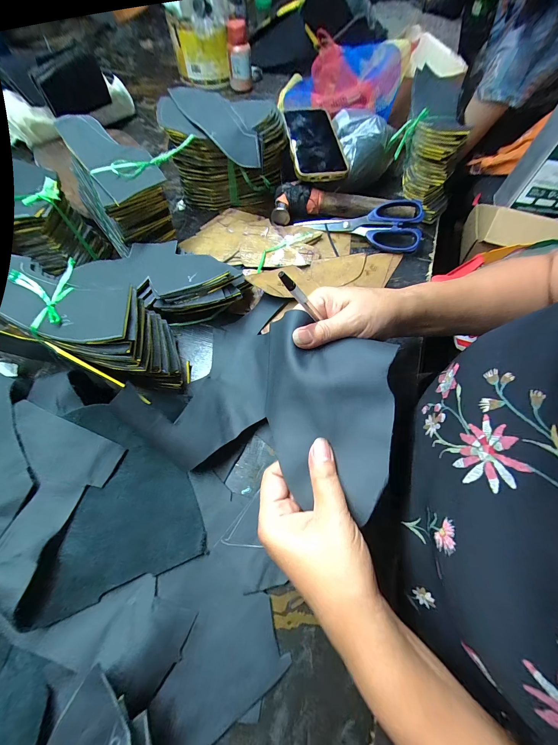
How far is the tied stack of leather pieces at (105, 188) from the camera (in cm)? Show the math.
Opposite edges: (76, 115), (124, 255)
True span parallel to the image plane ≈ 20.0 cm
Span in the image = √((124 − 76)² + (255 − 115)²) = 148 px
Focal length ≈ 270 px
Distance from the camera = focal length × true span / span in the image = 270 × 20.0 / 148 = 36.5 cm
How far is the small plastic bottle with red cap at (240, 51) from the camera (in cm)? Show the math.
Opposite edges: (236, 18), (242, 92)
True span parallel to the image plane ≈ 16.8 cm
Span in the image = √((242 − 236)² + (92 − 18)²) = 74 px
Distance from the camera = focal length × true span / span in the image = 270 × 16.8 / 74 = 61.3 cm
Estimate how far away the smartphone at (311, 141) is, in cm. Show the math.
Opposite edges: (308, 109), (323, 183)
True span parallel to the image plane ≈ 12.3 cm
Span in the image = √((323 − 308)² + (183 − 109)²) = 76 px
Distance from the camera = focal length × true span / span in the image = 270 × 12.3 / 76 = 43.7 cm
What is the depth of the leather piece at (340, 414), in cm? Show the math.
Opposite edges: (308, 317), (297, 502)
True span parallel to the image plane ≈ 16.0 cm
Span in the image = √((308 − 297)² + (502 − 317)²) = 185 px
Distance from the camera = focal length × true span / span in the image = 270 × 16.0 / 185 = 23.4 cm
